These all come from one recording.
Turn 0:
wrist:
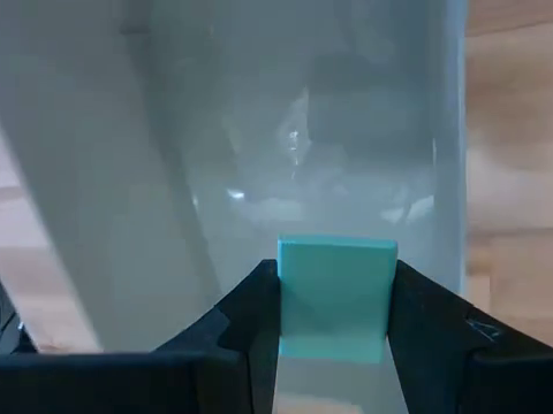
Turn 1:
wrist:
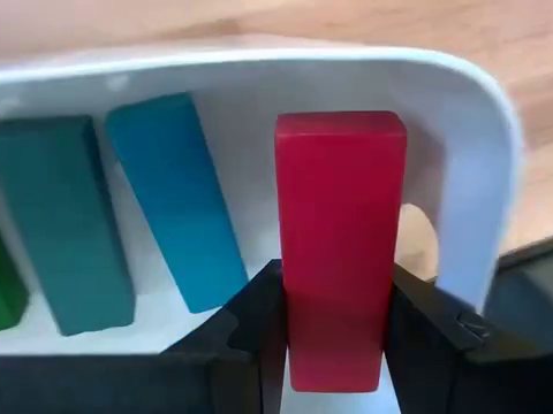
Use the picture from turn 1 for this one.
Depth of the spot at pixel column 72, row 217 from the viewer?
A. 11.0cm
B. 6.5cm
A.
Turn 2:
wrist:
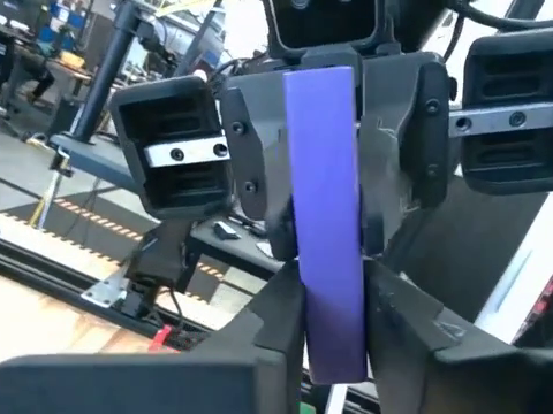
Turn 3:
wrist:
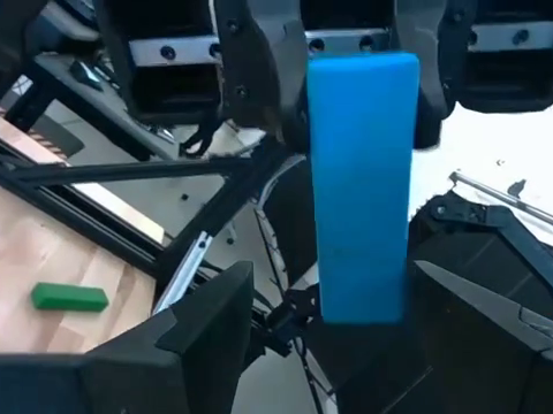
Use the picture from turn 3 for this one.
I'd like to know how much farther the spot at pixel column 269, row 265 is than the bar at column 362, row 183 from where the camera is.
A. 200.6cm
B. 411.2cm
B.
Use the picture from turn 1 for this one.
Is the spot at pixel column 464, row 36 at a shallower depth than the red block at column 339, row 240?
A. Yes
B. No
B.
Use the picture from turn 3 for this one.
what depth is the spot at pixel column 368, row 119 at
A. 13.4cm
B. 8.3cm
B.
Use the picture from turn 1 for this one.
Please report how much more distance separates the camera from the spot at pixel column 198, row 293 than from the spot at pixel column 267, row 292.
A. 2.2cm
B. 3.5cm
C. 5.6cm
C.
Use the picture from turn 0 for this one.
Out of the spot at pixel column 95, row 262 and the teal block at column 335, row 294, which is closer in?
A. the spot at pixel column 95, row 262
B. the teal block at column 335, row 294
B.
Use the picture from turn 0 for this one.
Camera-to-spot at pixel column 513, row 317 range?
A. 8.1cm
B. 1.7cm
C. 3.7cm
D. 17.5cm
D.
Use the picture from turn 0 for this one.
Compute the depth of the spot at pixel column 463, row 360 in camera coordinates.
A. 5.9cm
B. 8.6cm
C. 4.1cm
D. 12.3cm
A.
